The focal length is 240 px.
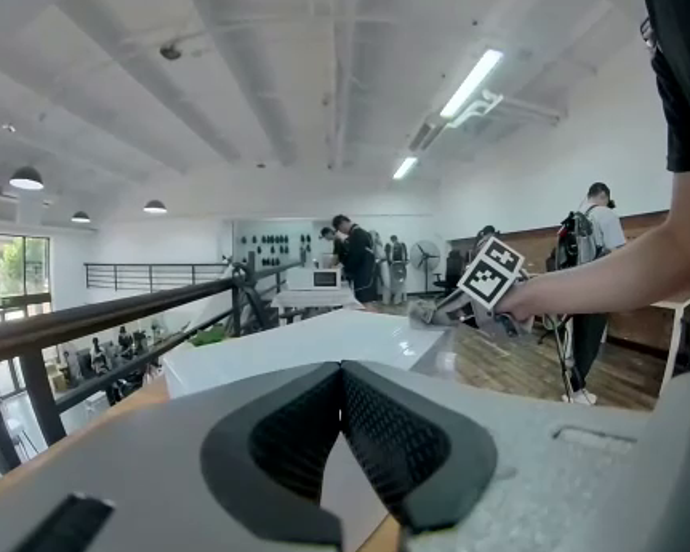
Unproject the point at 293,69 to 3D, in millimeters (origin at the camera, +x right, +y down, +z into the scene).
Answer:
(-691, -2725, 2490)

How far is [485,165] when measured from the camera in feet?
13.32

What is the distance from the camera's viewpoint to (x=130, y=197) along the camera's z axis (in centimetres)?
544.2

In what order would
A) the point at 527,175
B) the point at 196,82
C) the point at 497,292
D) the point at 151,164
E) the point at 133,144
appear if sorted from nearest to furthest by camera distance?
the point at 497,292 < the point at 196,82 < the point at 527,175 < the point at 133,144 < the point at 151,164

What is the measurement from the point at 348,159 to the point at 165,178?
16.881 ft

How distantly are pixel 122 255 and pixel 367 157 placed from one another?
7504 millimetres

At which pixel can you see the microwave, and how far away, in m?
[314,279], 2.813 m

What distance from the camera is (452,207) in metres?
5.32

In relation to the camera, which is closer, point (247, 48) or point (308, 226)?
point (247, 48)

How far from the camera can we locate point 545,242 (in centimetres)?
298.2

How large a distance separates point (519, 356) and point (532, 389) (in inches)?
31.36

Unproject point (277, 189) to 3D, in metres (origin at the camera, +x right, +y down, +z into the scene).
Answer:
(-1.707, -2.156, 5.712)

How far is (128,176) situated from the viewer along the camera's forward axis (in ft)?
16.28

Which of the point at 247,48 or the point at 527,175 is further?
the point at 527,175

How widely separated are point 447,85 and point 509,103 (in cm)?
89.4

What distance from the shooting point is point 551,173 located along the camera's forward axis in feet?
8.71

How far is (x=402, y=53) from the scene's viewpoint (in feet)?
7.02

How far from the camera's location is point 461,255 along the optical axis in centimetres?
502.3
